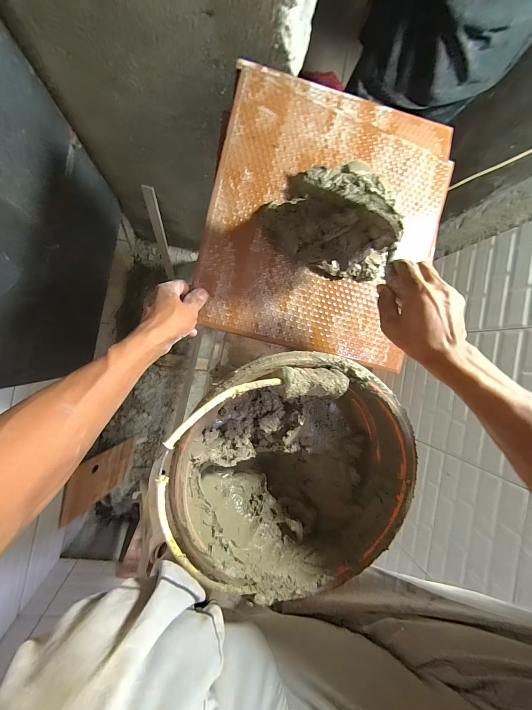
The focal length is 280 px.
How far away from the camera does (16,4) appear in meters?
0.469

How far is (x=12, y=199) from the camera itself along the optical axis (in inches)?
22.52

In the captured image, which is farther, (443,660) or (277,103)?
(277,103)

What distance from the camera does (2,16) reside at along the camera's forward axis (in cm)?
48.7

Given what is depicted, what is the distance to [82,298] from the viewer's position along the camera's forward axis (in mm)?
888

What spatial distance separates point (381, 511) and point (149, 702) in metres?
0.292

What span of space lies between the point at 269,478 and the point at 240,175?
46.5cm

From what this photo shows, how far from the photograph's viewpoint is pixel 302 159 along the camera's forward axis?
45.5 centimetres

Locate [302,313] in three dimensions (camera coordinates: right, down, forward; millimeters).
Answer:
(63, -71, 474)

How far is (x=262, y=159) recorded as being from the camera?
44.0 cm

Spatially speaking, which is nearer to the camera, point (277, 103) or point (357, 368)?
point (357, 368)

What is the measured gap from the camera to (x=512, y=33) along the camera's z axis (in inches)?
23.58

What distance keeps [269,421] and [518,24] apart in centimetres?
96.5

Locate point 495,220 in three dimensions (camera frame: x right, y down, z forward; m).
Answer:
(0.749, -0.439, 0.912)

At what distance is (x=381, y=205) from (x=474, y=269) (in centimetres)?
70.0

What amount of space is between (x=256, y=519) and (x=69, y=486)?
1.091 metres

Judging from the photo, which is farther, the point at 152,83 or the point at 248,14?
the point at 152,83

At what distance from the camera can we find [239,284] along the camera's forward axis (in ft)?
1.474

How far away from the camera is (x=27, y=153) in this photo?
58.8 cm

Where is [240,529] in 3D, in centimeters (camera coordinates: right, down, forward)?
(-3.1, 21.7, 34.9)

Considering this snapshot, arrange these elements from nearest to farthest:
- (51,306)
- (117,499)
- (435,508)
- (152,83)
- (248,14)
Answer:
(248,14) < (152,83) < (51,306) < (435,508) < (117,499)

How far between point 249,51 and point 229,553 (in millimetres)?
738

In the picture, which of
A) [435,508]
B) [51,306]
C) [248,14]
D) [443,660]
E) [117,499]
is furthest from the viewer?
[117,499]
